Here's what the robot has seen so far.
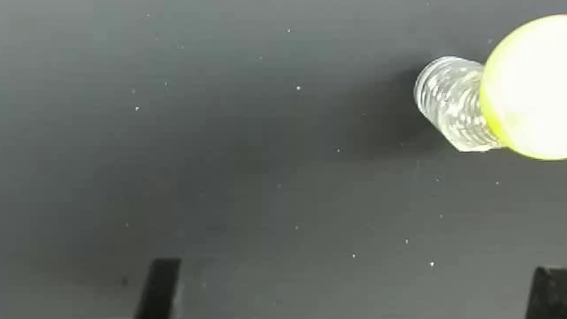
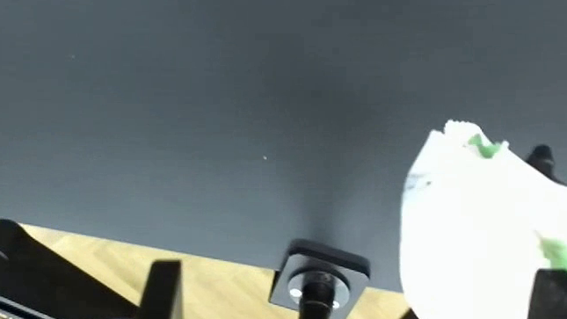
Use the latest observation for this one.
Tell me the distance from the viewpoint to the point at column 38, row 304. That's 14.8 in.
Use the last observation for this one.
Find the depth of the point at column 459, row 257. 9.0 in, roughly.
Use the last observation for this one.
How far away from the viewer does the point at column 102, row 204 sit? Around 22.9 in.
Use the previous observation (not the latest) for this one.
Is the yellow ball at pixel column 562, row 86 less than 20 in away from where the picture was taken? yes
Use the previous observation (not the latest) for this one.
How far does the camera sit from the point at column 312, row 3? Maybe 18.6 in.
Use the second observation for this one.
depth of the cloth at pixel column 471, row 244 It's 8.8 in away.
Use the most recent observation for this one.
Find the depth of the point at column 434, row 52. I'd say 17.8 in.
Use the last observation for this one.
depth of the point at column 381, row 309 The depth is 70.4 in.
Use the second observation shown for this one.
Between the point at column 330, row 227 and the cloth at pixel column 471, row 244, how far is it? Approximately 13.4 in.
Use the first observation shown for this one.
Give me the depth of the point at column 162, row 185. Maybe 19.7 in.
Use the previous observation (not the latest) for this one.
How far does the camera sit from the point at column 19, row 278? About 20.0 in from the camera.
